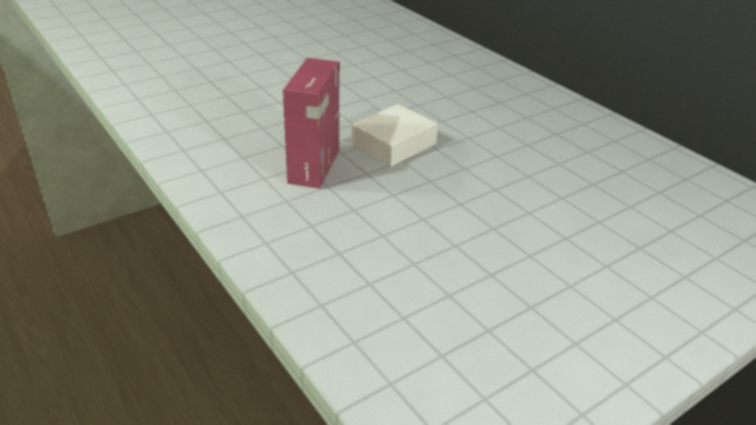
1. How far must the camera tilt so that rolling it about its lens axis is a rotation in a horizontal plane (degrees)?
54
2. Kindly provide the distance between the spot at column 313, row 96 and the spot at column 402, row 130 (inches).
6.1
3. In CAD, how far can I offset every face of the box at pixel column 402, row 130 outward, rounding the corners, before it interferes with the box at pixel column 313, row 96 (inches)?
0.8
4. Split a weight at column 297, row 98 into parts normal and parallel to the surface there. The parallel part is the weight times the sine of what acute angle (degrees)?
90
